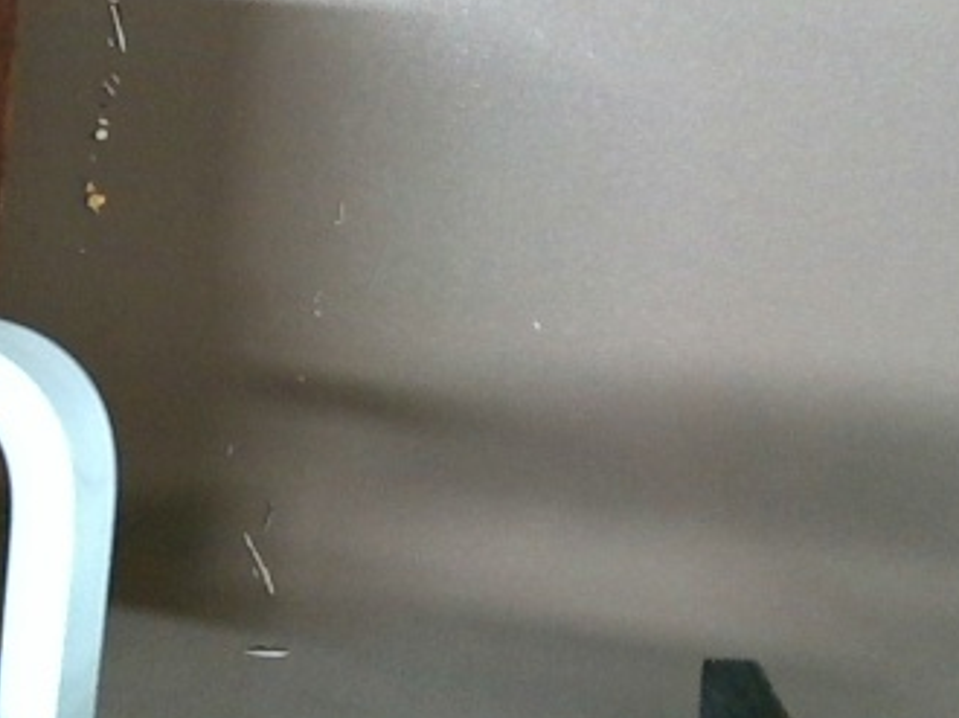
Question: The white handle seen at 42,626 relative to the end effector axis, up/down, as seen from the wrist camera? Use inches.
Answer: up 0.9

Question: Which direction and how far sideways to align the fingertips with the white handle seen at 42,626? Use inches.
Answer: left 1.4

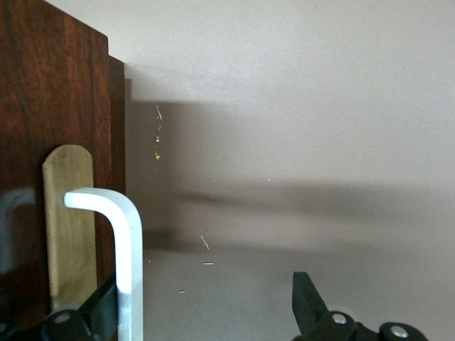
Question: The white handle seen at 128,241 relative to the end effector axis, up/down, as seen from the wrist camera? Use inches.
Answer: up 1.3

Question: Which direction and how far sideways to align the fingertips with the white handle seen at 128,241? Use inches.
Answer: left 1.4

